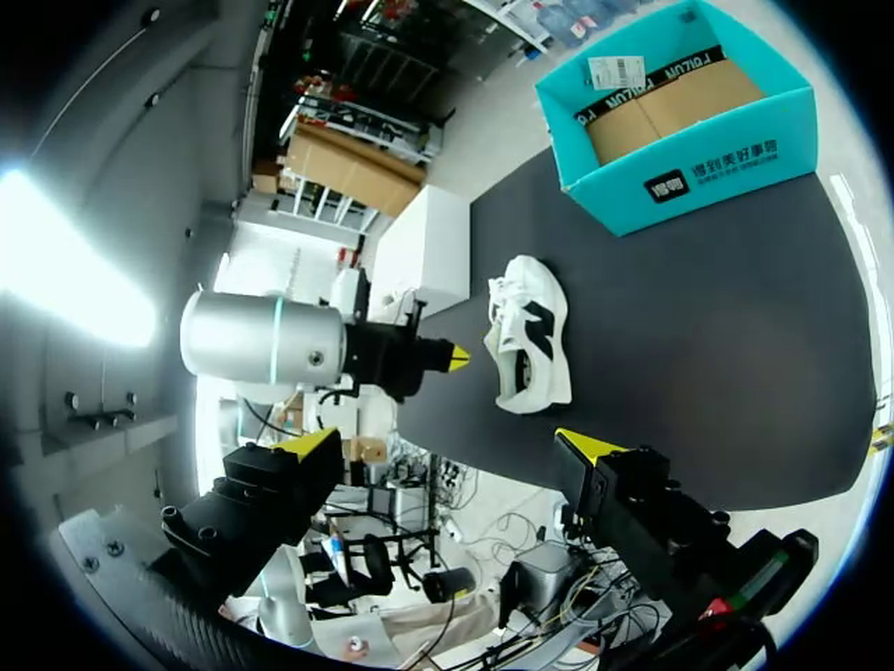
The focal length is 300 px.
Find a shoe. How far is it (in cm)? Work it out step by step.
Position in the image: (528, 306)
Edges: (486, 336), (560, 333)
Span in pixels = √((560 - 486)² + (336 - 333)²) = 74 px
Actual span ≈ 12.5 cm
Distance = focal length · actual span / span in pixels = 300 · 12.5 / 74 = 50.7 cm
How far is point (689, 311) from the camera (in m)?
0.299
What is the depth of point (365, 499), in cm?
201.5
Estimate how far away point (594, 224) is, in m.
0.451
